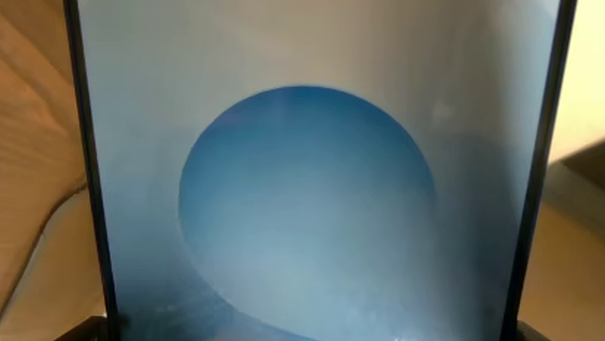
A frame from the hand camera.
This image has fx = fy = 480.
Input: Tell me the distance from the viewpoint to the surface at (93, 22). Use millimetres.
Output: Approximately 73 mm.
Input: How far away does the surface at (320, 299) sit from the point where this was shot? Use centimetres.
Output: I'd estimate 8.4 cm.
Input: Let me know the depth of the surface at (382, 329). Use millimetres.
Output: I'd estimate 85 mm.
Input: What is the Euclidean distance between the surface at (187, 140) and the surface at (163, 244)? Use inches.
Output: Around 0.8 in, point to point.
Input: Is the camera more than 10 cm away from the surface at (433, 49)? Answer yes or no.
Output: No
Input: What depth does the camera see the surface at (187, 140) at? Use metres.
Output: About 0.078 m.
